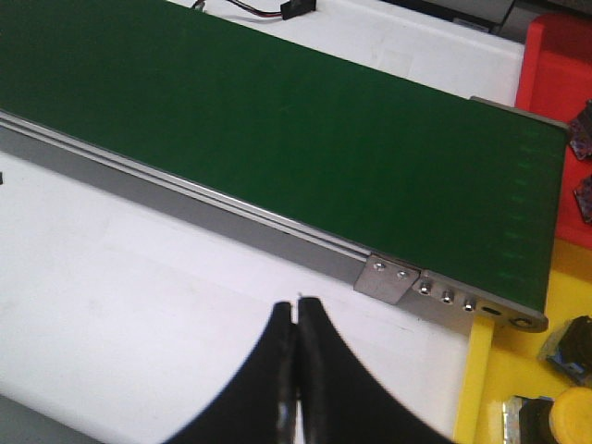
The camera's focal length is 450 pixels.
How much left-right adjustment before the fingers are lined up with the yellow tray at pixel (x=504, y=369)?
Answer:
Right: 14.7 cm
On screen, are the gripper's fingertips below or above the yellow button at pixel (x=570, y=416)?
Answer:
Above
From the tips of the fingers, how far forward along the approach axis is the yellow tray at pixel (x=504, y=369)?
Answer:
17.1 cm
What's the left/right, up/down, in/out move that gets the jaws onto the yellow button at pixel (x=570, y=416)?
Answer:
Right: 14.4 cm / down: 11.7 cm / forward: 9.3 cm
